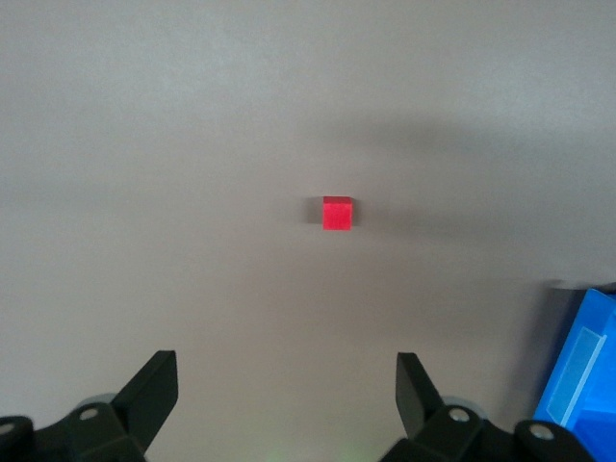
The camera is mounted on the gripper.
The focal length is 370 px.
the red cube seen at <337, 207> breadth (millimetres) = 35
the red cube seen at <337, 207> depth (millimetres) = 451
